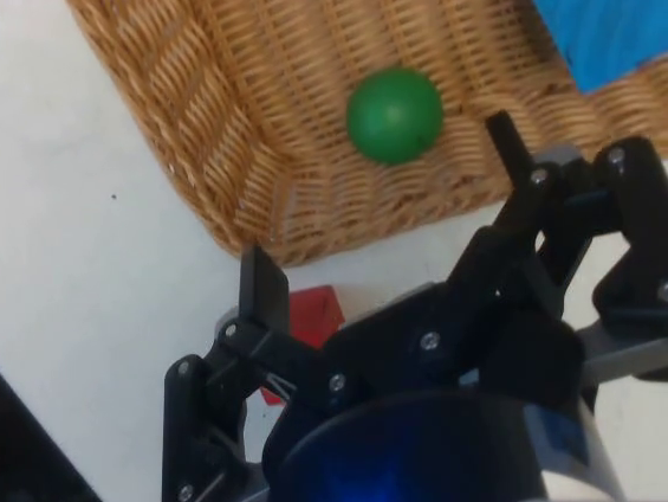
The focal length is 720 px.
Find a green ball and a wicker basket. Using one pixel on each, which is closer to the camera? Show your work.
Green ball: pixel (393, 115), depth ≈ 31.9 cm
Wicker basket: pixel (218, 130), depth ≈ 35.5 cm
Depths: 31.9 < 35.5
Closer to the camera: green ball
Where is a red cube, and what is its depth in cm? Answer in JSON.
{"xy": [310, 323], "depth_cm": 40.7}
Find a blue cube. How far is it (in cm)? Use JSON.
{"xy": [616, 42], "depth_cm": 26.9}
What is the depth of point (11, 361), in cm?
52.1
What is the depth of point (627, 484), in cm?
47.8
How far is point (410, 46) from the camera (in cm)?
33.4
